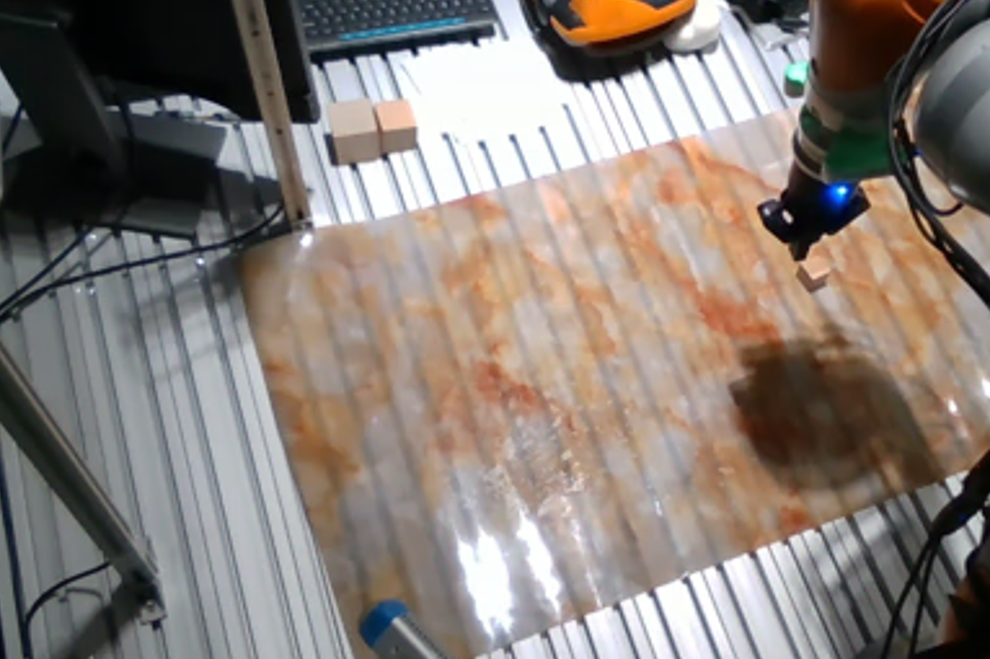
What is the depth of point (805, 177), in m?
1.205
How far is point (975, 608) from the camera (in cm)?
95.0
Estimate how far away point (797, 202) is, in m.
1.245
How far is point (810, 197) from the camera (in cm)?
121.8
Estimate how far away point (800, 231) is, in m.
1.286
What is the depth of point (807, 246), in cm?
133.6
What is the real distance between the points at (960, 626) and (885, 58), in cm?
48.5
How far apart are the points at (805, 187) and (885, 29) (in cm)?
25.0
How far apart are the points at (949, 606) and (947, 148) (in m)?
0.375
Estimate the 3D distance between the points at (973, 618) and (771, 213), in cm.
49.8
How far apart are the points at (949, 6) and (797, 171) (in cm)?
26.7
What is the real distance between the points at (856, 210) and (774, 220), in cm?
9.9
